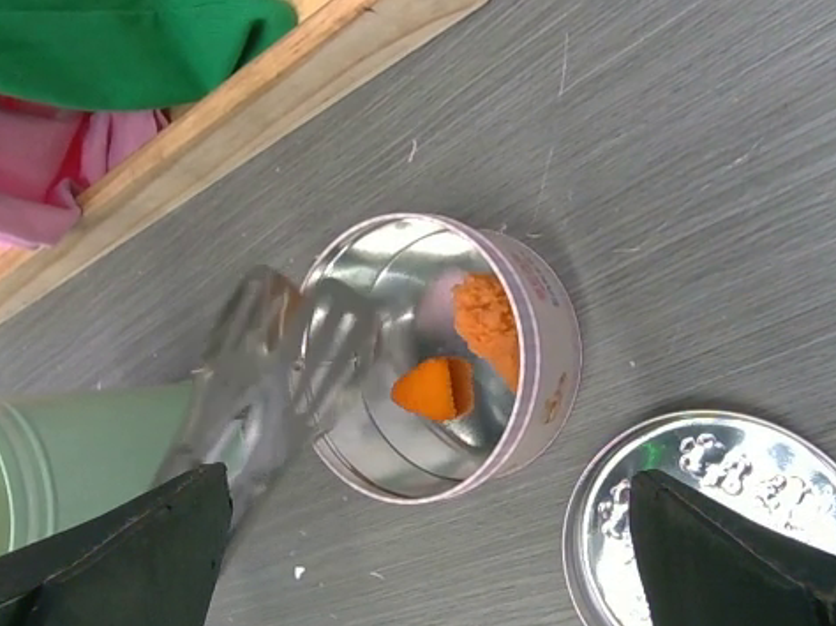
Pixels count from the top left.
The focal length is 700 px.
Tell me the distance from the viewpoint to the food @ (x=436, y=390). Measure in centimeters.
36.2 cm
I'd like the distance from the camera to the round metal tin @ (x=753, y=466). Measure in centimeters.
30.1 cm
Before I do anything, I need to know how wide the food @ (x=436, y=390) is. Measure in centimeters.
4.3 cm
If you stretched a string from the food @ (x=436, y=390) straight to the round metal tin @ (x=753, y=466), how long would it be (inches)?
6.1 in
